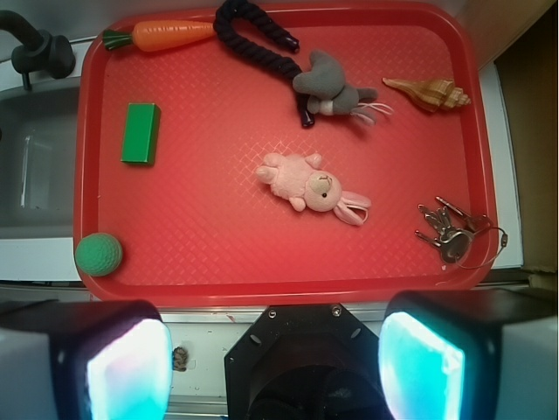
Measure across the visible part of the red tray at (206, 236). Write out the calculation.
Actual size ≈ 42.8 cm
Edge pixels: (77, 161), (488, 147)
Size in pixels = √((488 - 77)² + (161 - 147)²) = 411 px
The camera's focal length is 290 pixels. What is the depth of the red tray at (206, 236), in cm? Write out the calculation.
Distance = focal length · actual size / size in pixels = 290 · 42.8 / 411 = 30.2 cm
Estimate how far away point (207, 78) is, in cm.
31.7
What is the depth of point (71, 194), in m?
0.336
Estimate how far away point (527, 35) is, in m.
0.253
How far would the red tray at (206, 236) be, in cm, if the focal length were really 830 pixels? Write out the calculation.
Distance = focal length · actual size / size in pixels = 830 · 42.8 / 411 = 86.4 cm
